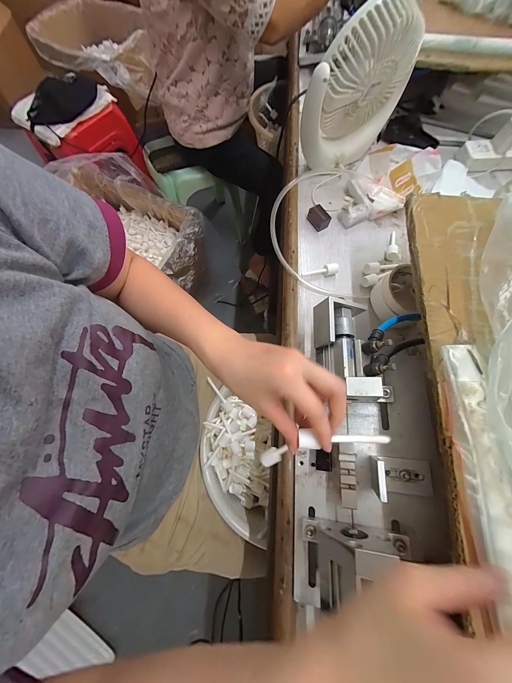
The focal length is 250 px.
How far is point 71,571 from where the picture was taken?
0.561 feet

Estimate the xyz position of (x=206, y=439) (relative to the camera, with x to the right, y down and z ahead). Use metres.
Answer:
(-0.097, 0.193, 0.490)

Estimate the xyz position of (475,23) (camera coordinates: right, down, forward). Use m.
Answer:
(0.426, -0.618, 0.482)

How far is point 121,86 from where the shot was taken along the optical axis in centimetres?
102.3

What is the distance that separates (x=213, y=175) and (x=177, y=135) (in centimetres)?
15.1

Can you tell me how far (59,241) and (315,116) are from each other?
1.477ft

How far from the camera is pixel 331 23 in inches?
22.22

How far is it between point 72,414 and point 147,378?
0.232ft

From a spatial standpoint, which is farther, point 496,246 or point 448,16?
point 448,16

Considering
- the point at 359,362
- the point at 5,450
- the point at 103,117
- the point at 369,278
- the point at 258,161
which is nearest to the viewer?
the point at 5,450

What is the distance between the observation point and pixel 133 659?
200 mm

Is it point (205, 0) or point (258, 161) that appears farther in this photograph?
point (258, 161)

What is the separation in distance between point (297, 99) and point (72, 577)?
834 mm

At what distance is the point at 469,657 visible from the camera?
0.358ft

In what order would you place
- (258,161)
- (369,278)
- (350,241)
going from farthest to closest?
1. (258,161)
2. (350,241)
3. (369,278)

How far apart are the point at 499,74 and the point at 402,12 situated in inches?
14.63

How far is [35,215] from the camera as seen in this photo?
17.9 cm

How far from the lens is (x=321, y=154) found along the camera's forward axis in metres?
0.485

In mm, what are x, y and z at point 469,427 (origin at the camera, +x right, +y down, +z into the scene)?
(178, 72, 207)

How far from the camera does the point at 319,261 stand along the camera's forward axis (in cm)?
44.3

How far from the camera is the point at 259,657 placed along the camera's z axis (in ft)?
0.539

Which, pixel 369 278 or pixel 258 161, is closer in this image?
pixel 369 278

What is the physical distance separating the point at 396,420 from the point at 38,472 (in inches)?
13.64
